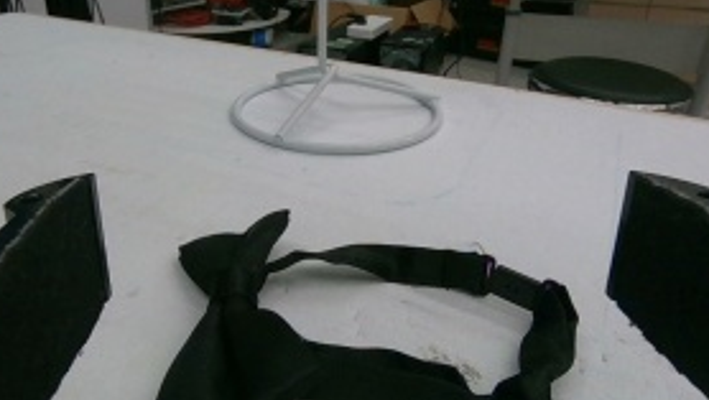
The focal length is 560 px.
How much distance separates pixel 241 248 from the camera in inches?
7.84

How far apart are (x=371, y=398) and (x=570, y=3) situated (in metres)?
2.484

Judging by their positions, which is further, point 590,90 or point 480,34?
point 480,34

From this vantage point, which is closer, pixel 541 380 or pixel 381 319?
pixel 541 380

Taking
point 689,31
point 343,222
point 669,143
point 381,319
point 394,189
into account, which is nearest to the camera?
point 381,319

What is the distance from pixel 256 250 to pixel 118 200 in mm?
98

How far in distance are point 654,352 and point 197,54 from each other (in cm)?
41.8

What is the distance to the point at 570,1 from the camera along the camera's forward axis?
2.320 meters

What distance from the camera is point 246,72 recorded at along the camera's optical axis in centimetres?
43.8

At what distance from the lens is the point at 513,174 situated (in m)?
0.299

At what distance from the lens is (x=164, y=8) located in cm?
284.3

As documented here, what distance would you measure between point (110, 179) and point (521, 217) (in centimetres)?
20.0

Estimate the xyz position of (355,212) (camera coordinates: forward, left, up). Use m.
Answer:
(0.256, 0.000, -0.006)

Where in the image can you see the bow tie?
(269, 360)

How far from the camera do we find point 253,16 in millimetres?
2985

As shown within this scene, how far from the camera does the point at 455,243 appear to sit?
0.782 feet

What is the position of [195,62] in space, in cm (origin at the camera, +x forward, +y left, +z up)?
(46.2, 13.8, 11.9)

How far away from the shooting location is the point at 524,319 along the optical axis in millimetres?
202
